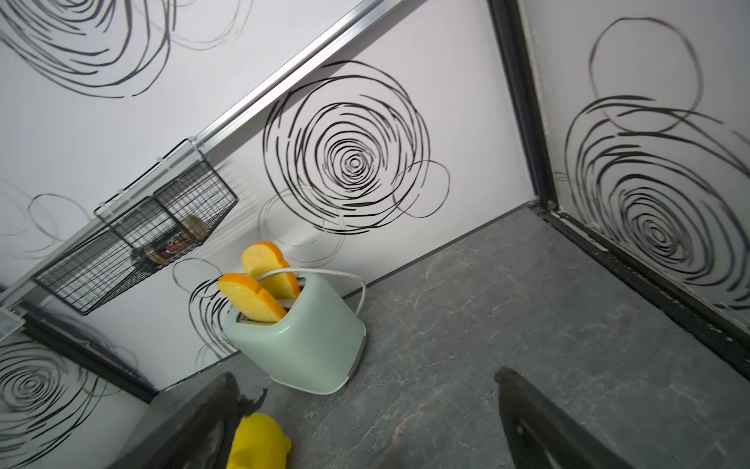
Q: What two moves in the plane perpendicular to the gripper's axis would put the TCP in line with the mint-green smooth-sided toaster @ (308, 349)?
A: 0.087 metres left / 0.225 metres down
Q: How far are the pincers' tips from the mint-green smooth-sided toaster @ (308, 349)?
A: approximately 0.320 metres
